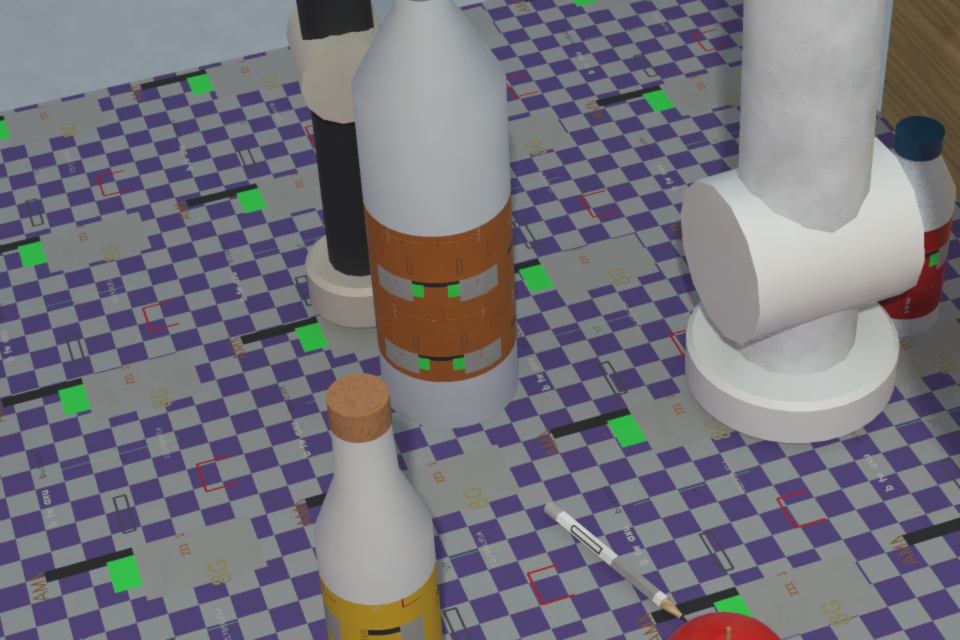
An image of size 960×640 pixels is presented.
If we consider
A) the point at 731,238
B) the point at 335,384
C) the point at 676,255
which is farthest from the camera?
the point at 676,255

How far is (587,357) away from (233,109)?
392 millimetres

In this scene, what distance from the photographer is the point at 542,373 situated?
4.167 ft

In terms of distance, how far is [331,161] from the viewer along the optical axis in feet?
4.062

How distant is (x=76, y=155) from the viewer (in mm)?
1472

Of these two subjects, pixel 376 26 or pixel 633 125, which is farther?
pixel 633 125

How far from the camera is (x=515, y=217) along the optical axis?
1393mm

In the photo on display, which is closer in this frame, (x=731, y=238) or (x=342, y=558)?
(x=342, y=558)

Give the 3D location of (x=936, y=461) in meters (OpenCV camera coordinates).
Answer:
(0.278, 0.086, 1.196)

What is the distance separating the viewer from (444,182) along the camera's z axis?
110.8cm

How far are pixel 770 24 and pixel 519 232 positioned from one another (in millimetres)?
358

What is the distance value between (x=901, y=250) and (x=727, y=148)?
0.309 m

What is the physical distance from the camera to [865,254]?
114.5 centimetres

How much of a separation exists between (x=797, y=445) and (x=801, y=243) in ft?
0.477

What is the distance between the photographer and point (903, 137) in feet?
3.937

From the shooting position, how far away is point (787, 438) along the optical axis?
1.205 m

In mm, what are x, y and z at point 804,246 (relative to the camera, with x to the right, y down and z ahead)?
(187, -42, 1132)

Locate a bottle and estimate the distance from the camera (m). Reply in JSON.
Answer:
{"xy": [373, 527], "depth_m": 0.955}
